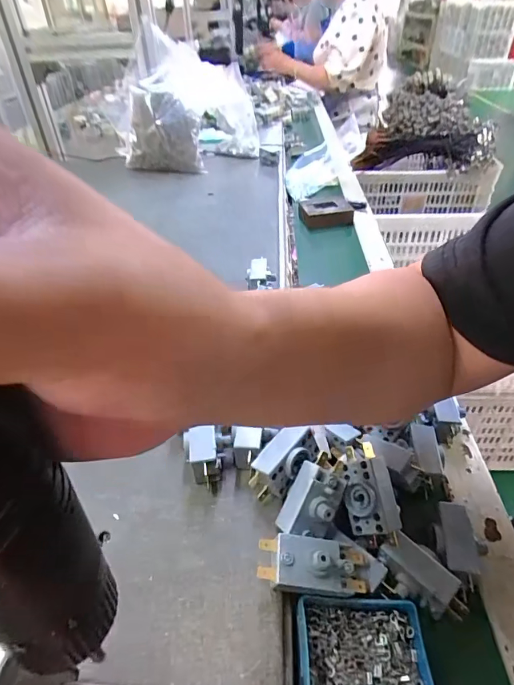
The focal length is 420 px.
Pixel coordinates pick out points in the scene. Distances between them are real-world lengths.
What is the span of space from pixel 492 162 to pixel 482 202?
137 mm

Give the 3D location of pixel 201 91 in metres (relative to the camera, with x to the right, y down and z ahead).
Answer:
(-0.121, -0.546, 0.910)

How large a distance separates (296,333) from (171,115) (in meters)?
0.75

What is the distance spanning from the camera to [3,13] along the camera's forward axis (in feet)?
2.54

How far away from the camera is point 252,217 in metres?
0.65

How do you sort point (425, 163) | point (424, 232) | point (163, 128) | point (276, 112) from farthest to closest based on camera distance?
point (425, 163) → point (276, 112) → point (424, 232) → point (163, 128)

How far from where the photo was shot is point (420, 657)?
0.24 meters

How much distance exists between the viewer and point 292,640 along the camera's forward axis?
0.24 m

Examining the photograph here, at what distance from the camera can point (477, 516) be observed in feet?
1.02

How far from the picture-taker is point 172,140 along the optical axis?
30.90 inches

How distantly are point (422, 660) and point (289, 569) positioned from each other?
0.09 meters

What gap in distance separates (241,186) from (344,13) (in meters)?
1.21

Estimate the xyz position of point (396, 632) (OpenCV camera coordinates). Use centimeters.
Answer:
(8.2, 17.1, 24.7)

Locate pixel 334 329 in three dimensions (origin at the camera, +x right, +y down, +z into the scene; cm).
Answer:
(3.0, -0.5, 16.5)

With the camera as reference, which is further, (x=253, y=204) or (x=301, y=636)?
(x=253, y=204)

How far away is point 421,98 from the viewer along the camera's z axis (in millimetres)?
2184

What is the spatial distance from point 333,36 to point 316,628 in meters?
1.77

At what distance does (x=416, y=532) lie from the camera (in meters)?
0.32

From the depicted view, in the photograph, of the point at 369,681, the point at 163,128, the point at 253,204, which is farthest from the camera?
the point at 163,128

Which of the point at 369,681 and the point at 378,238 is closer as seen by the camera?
the point at 369,681

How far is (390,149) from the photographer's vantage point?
49.74 inches

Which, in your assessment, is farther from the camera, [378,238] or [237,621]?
[378,238]

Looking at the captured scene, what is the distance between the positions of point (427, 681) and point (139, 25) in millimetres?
949
